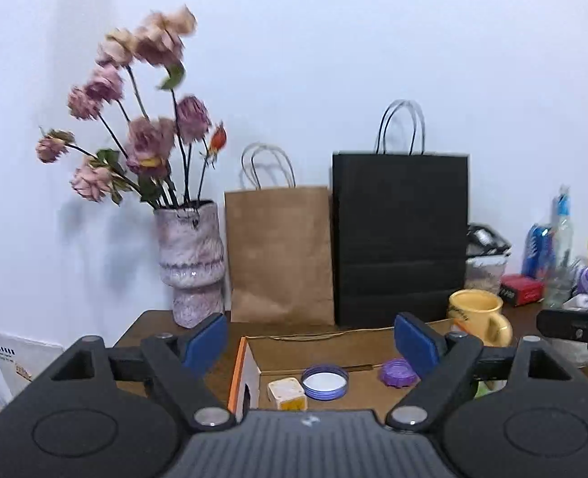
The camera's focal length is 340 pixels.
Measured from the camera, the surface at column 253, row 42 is twenty-four inches away.
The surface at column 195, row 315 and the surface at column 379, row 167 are seventeen inches apart.
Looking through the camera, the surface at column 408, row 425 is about two inches away.
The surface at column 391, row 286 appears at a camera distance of twenty-four inches.
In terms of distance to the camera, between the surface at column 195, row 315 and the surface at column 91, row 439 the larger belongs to the surface at column 195, row 315.
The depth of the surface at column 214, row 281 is twenty-four inches.
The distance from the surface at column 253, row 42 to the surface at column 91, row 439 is twenty-eight inches.
